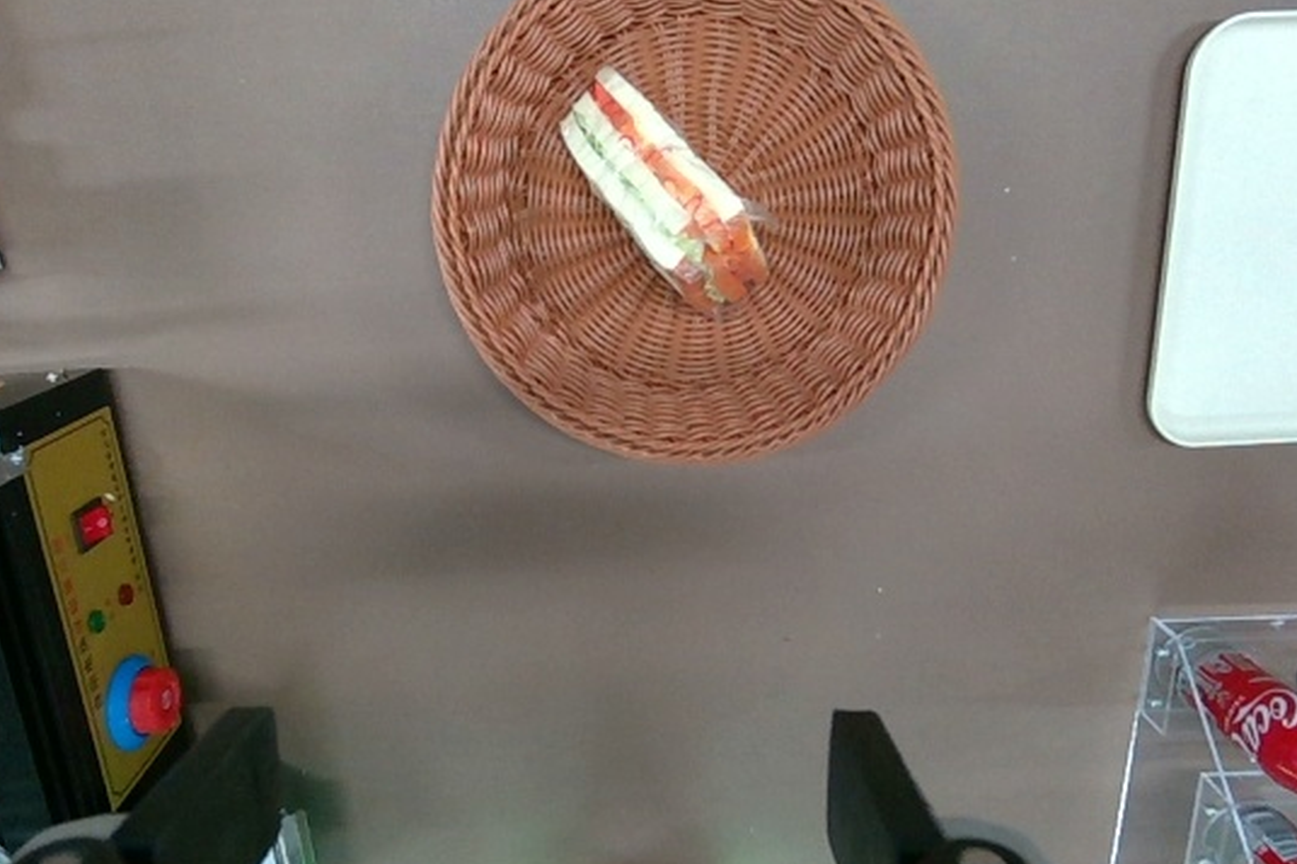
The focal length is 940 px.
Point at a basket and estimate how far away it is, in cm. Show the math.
Position in the image: (773, 59)
Opposite edges: (434, 194), (954, 194)
Apparent span = 954 − 434 = 520 px
True span ≈ 28.8 cm
Distance from the camera = focal length × true span / apparent span = 940 × 28.8 / 520 = 52.1 cm
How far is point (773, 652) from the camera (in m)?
0.66
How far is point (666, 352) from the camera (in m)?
0.59
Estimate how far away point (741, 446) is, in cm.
55.6
